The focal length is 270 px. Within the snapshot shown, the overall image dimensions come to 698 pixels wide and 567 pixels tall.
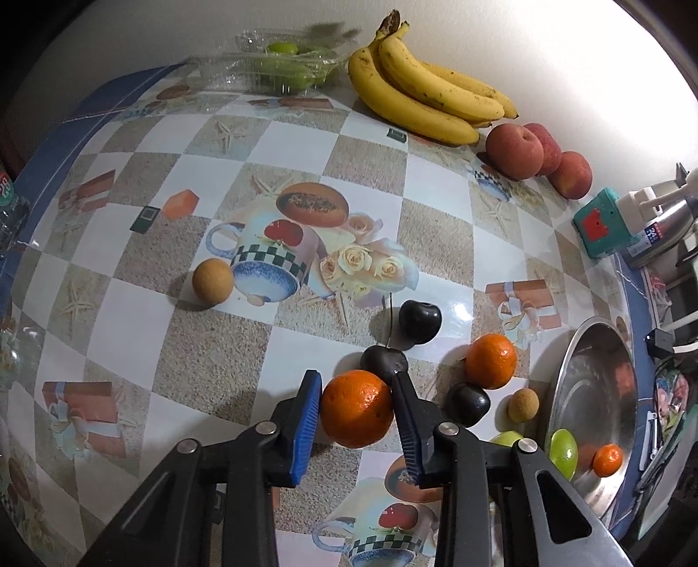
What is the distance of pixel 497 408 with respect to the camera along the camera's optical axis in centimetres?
16.9

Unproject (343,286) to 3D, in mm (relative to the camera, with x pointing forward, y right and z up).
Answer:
(171, -6, 13)

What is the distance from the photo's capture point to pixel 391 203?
19.9 centimetres

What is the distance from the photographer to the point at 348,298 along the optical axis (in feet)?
0.557

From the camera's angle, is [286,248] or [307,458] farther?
[286,248]

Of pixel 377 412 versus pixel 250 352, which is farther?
pixel 250 352

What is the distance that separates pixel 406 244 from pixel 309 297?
0.269 ft

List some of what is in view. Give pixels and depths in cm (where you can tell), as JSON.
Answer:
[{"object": "green fruit", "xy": [506, 437], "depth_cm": 14.3}, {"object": "clear plastic box", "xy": [271, 66]}, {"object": "tangerine", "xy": [357, 408], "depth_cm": 10.6}]

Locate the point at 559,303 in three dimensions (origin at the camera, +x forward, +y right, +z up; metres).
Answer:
(0.215, 0.211, 0.004)

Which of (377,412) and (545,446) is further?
(545,446)

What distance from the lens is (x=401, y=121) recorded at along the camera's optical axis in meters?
0.230

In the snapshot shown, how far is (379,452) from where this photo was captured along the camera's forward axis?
143 millimetres

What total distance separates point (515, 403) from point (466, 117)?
286 mm

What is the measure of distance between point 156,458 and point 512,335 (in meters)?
0.270

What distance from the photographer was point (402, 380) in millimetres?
109

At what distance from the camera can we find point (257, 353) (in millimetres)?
147

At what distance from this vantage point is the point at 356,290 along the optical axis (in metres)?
0.172

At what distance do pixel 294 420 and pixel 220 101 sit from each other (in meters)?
0.326
